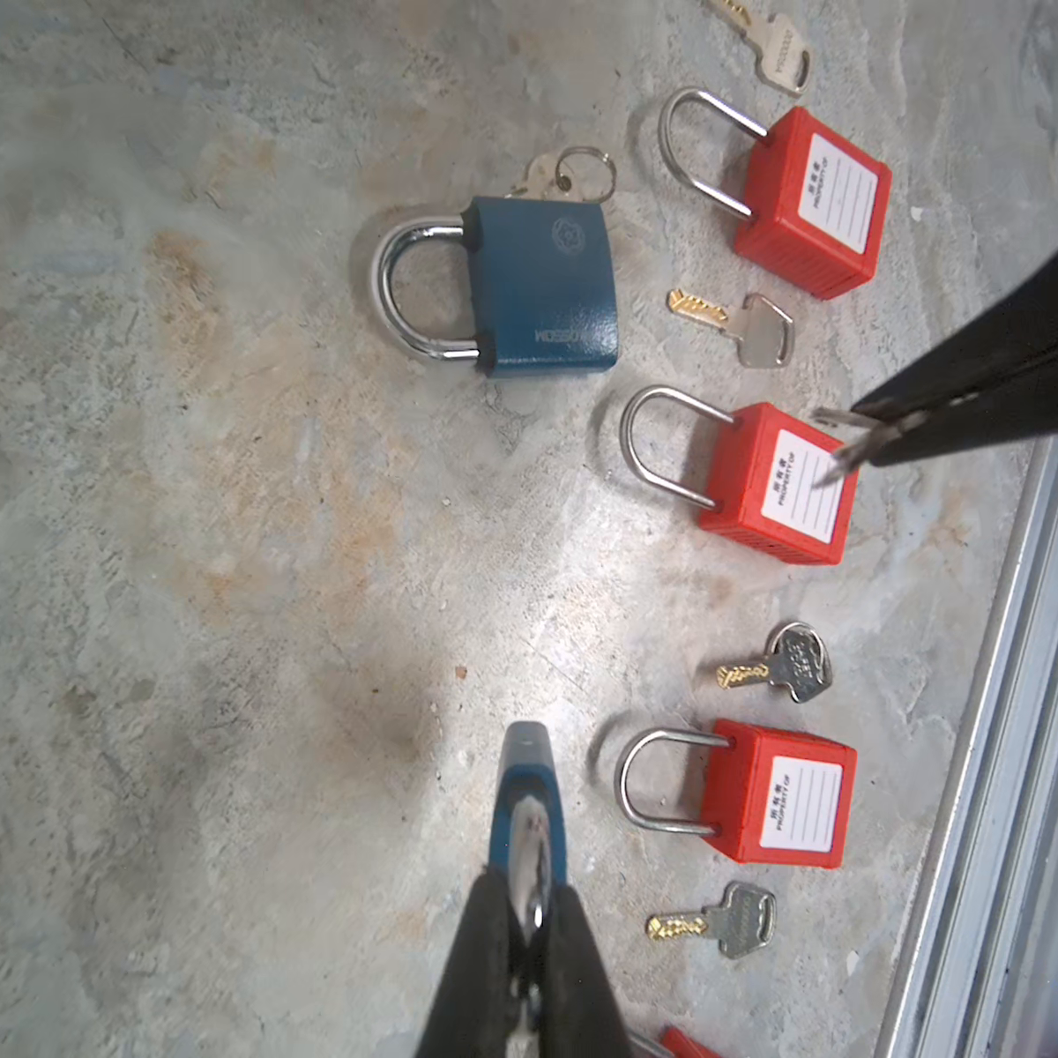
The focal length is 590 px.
- Quick question, how long is the blue padlock?
- 6.8 cm.
- I'd like the distance from the camera to the ringed key at column 796, row 666.
- 21.1 cm.
- Find the distance between the blue padlock and the camera.
- 16.5 cm.
- The ringed key at column 796, row 666 and the blue padlock at column 543, row 288: distance?
- 14.9 cm.
